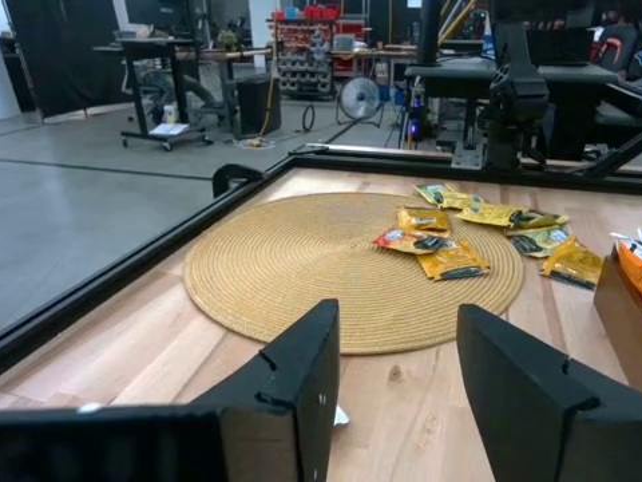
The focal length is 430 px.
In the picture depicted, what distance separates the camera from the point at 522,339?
79mm

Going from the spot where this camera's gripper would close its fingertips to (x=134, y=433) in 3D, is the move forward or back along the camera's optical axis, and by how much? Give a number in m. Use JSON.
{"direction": "back", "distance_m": 0.071}

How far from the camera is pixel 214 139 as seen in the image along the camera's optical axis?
3.338 meters

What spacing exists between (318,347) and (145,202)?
253.6cm

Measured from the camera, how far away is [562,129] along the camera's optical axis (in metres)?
0.797

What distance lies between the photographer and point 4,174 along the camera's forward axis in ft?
9.456

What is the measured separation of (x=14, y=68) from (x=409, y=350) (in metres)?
4.864

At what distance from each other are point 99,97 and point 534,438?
462.3 cm

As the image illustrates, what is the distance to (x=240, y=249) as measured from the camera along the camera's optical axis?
475 mm

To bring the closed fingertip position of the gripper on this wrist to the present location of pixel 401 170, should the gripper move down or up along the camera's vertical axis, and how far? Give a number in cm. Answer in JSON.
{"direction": "up", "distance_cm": 13.1}

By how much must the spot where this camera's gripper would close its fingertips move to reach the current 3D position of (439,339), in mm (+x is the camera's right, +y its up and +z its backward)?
(72, -57, -223)

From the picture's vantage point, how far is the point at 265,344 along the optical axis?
330mm

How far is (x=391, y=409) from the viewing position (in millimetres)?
273

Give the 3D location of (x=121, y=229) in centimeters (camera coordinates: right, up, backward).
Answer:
(-95.0, 5.3, -217.6)

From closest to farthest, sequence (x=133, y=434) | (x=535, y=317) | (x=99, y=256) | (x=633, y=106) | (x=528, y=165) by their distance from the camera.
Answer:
(x=133, y=434)
(x=535, y=317)
(x=528, y=165)
(x=633, y=106)
(x=99, y=256)

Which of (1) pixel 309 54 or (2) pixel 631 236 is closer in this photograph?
(2) pixel 631 236

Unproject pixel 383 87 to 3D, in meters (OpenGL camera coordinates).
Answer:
(0.496, 1.205, -3.388)

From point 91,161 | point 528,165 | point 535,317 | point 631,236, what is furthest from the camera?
point 91,161

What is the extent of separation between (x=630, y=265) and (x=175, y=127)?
348.6cm

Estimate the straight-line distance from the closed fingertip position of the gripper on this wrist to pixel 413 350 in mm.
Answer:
231

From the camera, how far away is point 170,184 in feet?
8.641

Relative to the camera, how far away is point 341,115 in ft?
11.972

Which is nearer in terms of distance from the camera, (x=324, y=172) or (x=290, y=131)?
(x=324, y=172)

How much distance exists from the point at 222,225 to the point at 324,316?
447 mm

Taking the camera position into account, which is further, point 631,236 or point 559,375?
point 631,236

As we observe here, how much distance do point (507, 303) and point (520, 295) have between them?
0.023m

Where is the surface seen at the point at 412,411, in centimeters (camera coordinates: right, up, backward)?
(5.9, -10.9, -27.0)
